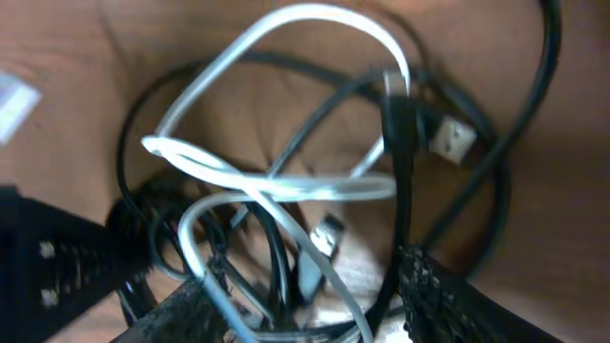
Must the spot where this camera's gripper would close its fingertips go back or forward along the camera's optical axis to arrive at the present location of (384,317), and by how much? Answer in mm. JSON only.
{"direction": "forward", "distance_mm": 28}

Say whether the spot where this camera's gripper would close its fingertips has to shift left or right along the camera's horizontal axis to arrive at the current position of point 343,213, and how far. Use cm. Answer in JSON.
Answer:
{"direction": "right", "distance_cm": 1.9}

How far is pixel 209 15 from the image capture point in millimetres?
193

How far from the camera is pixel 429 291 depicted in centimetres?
7.2

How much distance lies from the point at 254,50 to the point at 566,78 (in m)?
0.140

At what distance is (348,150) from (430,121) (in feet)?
0.119

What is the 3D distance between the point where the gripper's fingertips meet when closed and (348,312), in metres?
0.053

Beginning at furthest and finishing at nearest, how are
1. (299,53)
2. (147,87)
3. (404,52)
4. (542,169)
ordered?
(147,87), (299,53), (404,52), (542,169)

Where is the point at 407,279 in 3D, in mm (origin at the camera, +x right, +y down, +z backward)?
(27, 28, -80)

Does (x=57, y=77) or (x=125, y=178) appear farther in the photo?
(x=57, y=77)

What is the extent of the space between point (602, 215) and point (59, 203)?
0.342 meters

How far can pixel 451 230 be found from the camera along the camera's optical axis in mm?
118

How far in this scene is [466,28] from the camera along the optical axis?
122 millimetres

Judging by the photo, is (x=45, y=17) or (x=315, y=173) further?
(x=45, y=17)

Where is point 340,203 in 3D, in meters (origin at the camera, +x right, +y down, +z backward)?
(0.017, 0.015, -0.140)

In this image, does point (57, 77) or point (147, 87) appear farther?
point (57, 77)

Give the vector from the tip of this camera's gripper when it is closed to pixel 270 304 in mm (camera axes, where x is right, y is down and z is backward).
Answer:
(-15, 30, -55)

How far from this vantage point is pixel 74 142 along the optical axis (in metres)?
0.256

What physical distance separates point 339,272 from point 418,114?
0.250 ft

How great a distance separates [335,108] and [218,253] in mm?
98

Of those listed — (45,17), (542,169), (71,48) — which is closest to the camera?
(542,169)

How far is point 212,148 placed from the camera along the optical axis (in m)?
0.181

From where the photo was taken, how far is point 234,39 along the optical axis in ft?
0.593

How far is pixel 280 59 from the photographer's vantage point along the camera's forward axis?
0.164 m

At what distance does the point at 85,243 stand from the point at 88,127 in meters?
0.132

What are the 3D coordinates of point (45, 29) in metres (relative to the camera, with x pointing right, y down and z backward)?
(-0.254, -0.139, -0.302)

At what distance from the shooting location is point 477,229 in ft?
0.375
